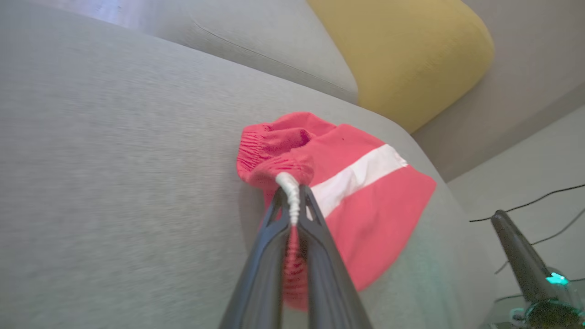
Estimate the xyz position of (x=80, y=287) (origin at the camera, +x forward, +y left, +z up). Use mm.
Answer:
(119, 119, -64)

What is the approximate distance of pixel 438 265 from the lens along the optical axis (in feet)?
1.146

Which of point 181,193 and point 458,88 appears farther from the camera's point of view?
point 458,88

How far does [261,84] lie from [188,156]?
0.208 metres

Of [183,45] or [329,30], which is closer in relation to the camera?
[183,45]

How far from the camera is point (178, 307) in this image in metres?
0.139

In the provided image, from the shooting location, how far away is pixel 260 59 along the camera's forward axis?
0.514 m

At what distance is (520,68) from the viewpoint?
651mm

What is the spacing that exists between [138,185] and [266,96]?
22.8cm

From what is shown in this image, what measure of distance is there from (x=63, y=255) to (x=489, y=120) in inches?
40.33

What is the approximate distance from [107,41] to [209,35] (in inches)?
9.62

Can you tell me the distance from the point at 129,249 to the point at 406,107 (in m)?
0.875

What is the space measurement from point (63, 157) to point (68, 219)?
46mm

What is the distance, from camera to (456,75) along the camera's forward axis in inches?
28.82

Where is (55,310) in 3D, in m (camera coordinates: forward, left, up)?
(0.109, 0.125, -0.072)

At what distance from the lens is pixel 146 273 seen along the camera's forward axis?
139mm

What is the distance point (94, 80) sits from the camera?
193 mm

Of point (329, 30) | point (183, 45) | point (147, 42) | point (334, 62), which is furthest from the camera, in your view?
point (329, 30)

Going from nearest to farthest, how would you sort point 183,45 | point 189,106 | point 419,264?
point 189,106 → point 419,264 → point 183,45

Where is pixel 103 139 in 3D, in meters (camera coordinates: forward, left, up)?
(0.168, 0.146, 0.027)

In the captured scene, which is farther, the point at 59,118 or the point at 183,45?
the point at 183,45

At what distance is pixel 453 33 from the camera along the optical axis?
0.608 meters

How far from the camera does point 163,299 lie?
0.137 meters
